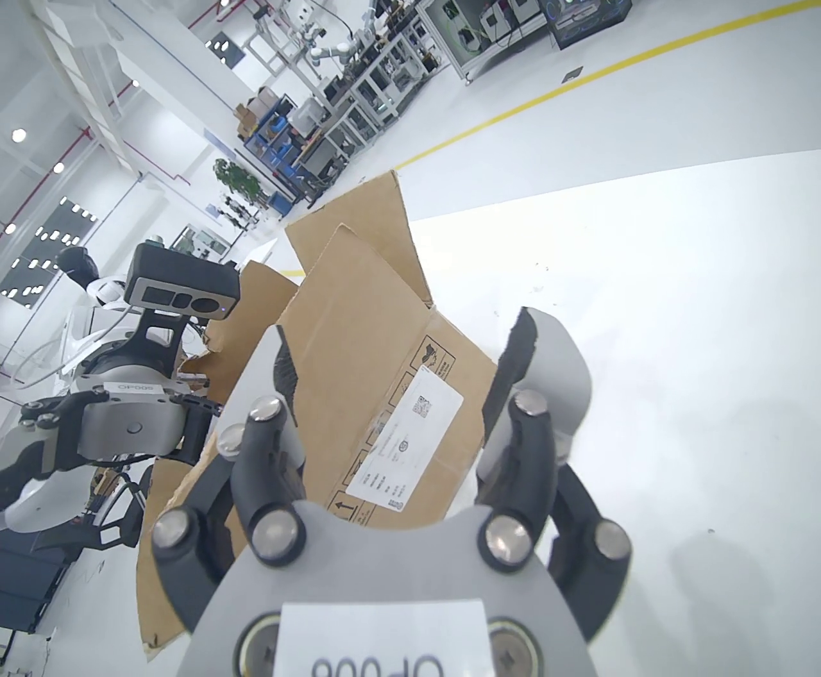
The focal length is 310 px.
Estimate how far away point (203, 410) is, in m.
0.214
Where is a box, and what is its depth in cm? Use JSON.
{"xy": [363, 325], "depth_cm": 24.4}
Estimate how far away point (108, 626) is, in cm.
204.5
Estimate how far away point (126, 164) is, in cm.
613.3
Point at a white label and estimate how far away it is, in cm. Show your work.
Pixel: (386, 480)
Edges: (372, 502), (444, 381)
Apparent size = sqrt((444 - 372)^2 + (502 - 381)^2) = 141 px
Actual size ≈ 12.7 cm
Depth = focal length * actual size / apparent size = 310 * 12.7 / 141 = 27.9 cm
